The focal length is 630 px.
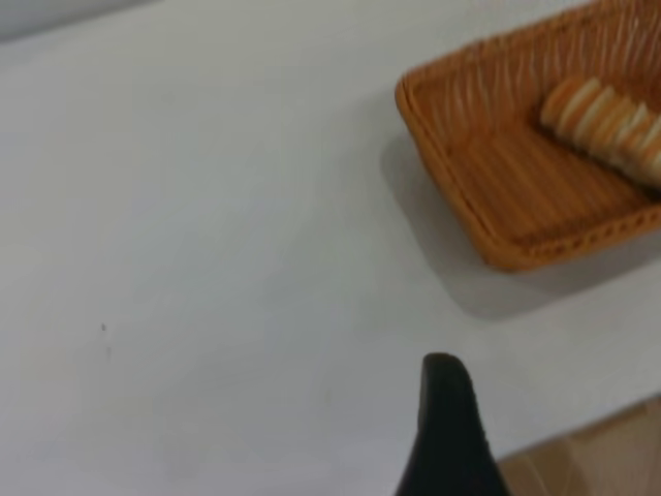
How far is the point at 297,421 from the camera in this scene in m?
0.47

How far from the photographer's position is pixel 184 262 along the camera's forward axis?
0.54 m

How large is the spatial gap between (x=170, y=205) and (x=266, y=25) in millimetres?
242

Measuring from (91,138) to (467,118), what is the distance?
352 millimetres

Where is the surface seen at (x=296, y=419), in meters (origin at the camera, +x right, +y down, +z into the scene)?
(-0.030, 0.121, 0.466)

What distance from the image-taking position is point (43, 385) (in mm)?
487

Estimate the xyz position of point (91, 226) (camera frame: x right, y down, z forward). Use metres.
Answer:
(-0.215, -0.025, 0.557)

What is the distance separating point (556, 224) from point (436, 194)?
10.4cm

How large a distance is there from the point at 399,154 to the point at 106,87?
0.30m

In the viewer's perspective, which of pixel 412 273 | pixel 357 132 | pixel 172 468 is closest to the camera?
pixel 172 468

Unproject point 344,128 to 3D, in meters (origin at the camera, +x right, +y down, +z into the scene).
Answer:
(0.006, -0.121, 0.605)

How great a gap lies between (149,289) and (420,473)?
0.47 m

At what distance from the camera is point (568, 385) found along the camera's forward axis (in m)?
0.47

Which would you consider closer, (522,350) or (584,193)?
(522,350)

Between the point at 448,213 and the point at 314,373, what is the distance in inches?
7.27

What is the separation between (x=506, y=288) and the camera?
0.51 metres

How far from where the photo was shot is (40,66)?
0.66m

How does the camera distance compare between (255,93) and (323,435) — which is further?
(255,93)

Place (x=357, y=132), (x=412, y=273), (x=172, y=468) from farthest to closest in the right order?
(x=357, y=132) → (x=412, y=273) → (x=172, y=468)

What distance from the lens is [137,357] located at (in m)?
0.50

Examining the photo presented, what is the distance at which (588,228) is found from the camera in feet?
1.70

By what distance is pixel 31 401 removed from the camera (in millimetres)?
481

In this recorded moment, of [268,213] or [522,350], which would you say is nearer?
[522,350]
